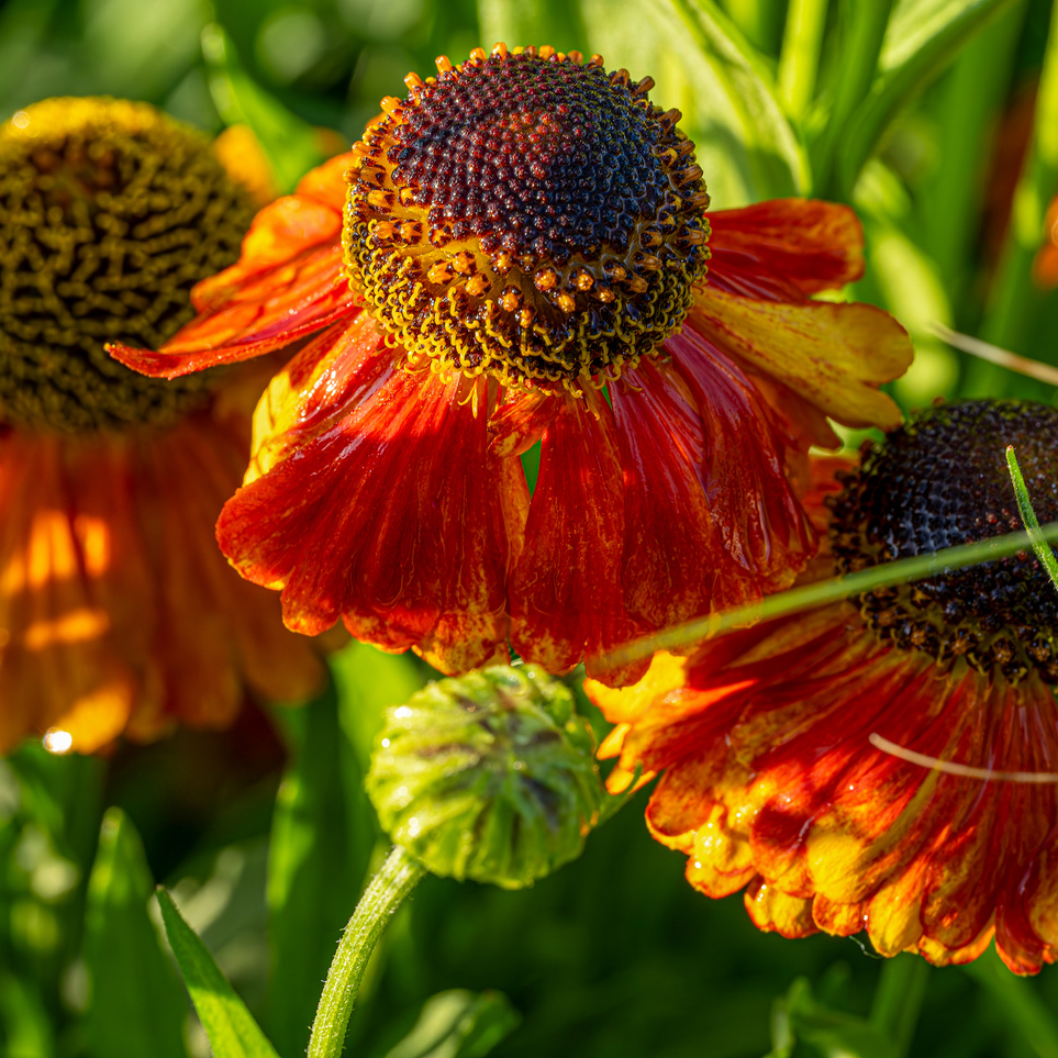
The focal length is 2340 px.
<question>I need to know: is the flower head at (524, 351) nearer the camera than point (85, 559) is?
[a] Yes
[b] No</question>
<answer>[a]</answer>
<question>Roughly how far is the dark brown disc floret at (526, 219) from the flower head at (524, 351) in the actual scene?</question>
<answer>7 mm</answer>
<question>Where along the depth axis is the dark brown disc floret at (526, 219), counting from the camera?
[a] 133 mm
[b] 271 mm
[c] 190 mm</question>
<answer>[a]</answer>
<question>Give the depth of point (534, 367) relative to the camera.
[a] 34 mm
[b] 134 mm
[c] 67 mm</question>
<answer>[b]</answer>
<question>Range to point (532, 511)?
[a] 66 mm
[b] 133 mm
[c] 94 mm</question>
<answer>[b]</answer>
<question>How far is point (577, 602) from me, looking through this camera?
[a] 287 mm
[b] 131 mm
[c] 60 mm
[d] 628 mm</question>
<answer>[b]</answer>
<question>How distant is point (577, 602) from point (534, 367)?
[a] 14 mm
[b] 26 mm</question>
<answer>[a]</answer>
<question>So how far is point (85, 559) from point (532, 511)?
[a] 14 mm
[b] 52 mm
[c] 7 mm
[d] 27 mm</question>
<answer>[b]</answer>
